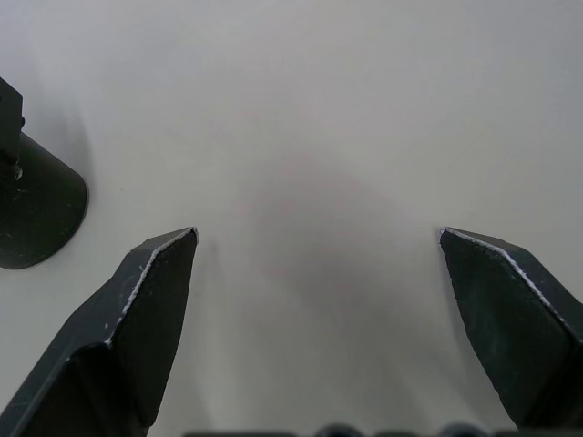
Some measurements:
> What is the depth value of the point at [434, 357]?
92 millimeters.
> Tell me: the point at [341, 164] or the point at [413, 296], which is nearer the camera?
The point at [413, 296].
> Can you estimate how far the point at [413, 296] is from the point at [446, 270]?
12 millimeters.
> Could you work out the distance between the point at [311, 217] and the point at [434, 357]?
53 millimeters.
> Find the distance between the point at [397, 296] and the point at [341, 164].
47 millimeters.
